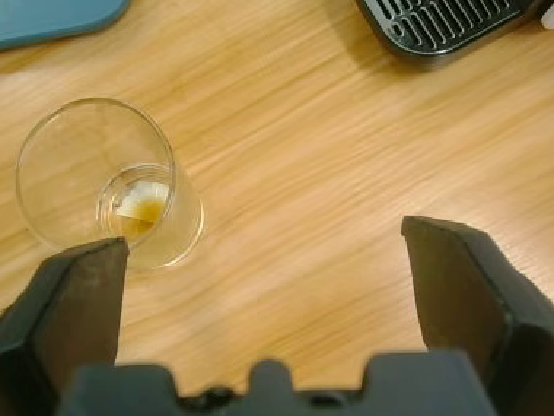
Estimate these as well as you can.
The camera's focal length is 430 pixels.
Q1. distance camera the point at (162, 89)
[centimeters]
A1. Approx. 28.8 cm.

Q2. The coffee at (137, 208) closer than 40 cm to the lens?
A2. Yes.

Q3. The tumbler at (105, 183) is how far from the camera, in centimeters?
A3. Approx. 27.6 cm.

